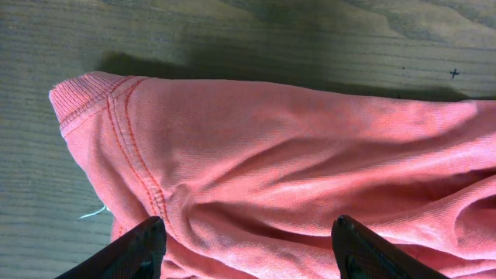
fingertips to the fabric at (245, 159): 2 millimeters to the left, 1 millimeter up and 50 millimeters forward
